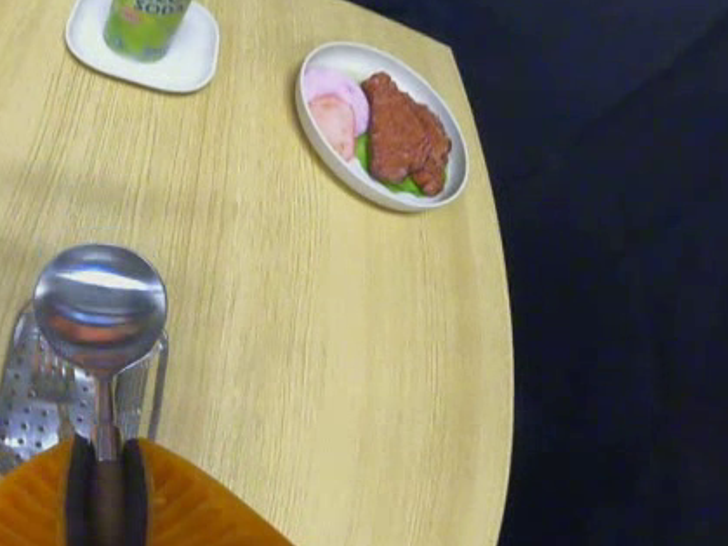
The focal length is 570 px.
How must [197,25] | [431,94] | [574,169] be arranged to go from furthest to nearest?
[574,169], [431,94], [197,25]

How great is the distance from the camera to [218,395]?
1.147 feet

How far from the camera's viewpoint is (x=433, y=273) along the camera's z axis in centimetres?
50.9

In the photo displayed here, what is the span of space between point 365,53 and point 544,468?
52.0cm

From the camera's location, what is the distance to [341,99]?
0.500 metres

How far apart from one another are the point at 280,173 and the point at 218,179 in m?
0.057

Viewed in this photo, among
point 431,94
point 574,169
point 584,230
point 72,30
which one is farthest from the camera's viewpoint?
point 574,169

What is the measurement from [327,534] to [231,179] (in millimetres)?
307

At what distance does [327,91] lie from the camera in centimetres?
49.6

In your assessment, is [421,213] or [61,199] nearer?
[61,199]

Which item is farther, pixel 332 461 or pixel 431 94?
pixel 431 94

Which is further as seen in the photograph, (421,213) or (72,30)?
(421,213)

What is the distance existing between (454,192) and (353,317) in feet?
0.559

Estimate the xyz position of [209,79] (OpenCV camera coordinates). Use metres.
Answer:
(-0.119, -0.183, 0.432)

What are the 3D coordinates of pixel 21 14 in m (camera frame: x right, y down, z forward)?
(-0.267, -0.251, 0.363)

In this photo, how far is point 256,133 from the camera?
17.81 inches

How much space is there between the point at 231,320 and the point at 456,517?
0.271 meters

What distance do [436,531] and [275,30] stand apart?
53.9 cm

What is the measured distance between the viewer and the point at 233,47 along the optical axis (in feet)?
1.571

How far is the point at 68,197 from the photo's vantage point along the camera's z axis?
338 mm

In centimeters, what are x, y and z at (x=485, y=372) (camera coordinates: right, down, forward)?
(11.7, 10.2, 50.9)

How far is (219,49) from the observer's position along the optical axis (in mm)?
469

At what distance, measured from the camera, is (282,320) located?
1.314 feet
